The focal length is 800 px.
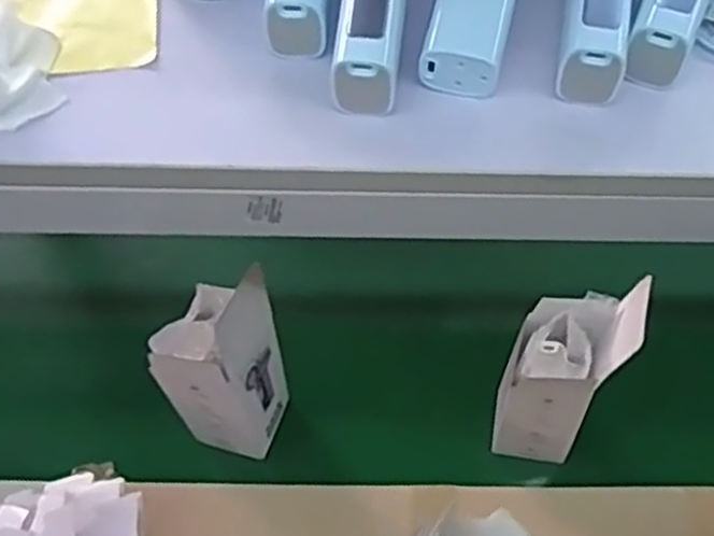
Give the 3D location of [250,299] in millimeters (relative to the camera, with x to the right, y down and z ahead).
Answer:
(-84, 25, 639)

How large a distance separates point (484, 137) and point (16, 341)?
74.0cm

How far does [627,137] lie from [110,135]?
261 millimetres

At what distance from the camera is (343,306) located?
1141 mm

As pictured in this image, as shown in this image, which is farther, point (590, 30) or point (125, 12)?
point (125, 12)

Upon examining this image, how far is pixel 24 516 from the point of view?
69.0 cm

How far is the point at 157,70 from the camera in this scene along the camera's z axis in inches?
16.93

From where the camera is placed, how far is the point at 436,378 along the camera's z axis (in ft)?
3.83

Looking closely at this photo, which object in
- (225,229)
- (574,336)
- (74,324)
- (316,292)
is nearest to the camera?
(225,229)

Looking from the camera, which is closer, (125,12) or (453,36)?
(453,36)

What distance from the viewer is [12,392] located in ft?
3.13

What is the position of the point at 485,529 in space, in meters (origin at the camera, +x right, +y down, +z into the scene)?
(0.058, 0.118, 0.362)

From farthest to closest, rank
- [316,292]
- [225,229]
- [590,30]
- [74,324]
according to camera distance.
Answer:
[316,292], [74,324], [225,229], [590,30]

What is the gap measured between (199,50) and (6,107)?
101mm

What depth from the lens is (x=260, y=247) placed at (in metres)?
1.09

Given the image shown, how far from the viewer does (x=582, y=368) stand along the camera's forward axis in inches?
24.96

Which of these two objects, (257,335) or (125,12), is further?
(257,335)

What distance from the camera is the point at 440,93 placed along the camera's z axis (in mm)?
417

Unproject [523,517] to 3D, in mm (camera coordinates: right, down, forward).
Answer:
(154, 230, 737)

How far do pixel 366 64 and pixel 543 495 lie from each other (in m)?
0.51

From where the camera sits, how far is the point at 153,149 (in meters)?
0.41

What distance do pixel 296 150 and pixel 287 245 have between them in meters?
0.69

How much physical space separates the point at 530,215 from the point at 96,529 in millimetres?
457
